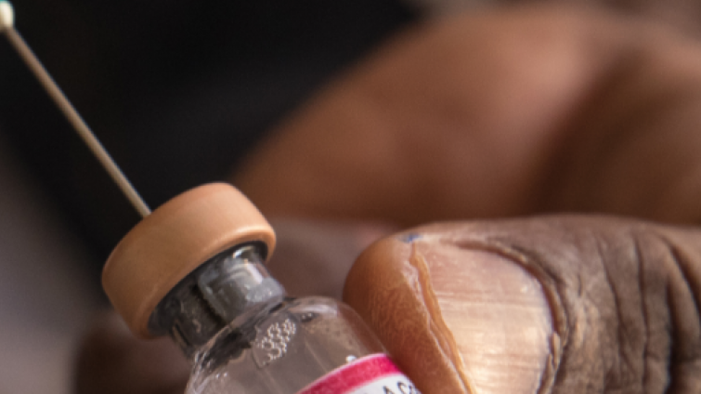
| the vial neck at column 214, row 296 long side | 1.0 centimeters. |
| the beige rubber vial cap at column 179, row 247 length estimate | 1.3 centimeters. |
